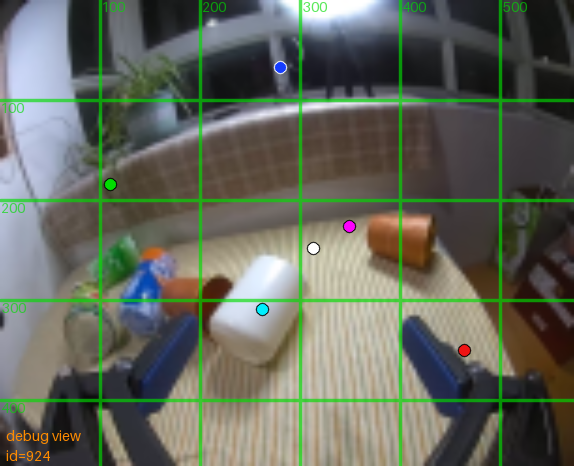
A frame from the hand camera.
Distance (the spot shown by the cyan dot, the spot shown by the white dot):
18.2 cm.
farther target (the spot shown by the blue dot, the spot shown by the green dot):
The spot shown by the blue dot.
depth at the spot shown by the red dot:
18.0 cm.
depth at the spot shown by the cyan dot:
21.3 cm.
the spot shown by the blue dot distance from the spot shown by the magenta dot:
91.8 cm.
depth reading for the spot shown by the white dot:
37.7 cm.
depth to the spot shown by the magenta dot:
40.5 cm.
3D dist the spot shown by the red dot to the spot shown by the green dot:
62.6 cm.
